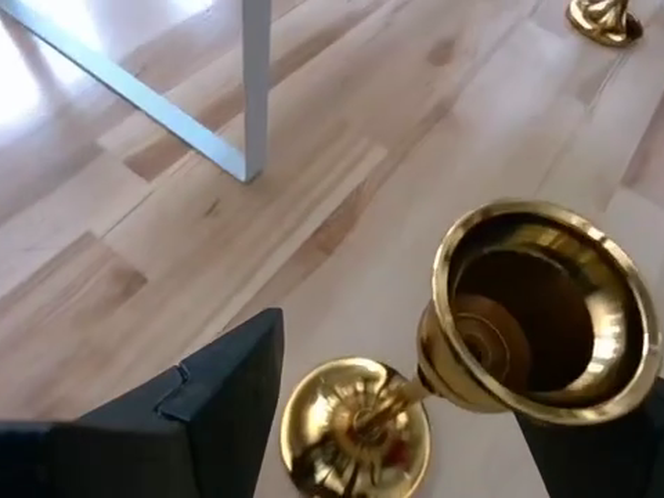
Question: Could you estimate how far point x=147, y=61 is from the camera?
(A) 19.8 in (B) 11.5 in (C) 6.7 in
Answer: B

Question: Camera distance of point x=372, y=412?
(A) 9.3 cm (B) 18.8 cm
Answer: B

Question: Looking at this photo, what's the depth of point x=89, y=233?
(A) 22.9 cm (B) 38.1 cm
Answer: A

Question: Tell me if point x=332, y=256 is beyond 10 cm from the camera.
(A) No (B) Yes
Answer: B

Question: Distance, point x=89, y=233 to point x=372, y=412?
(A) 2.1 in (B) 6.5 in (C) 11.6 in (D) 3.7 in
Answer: B

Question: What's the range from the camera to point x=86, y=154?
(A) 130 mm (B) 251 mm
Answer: B

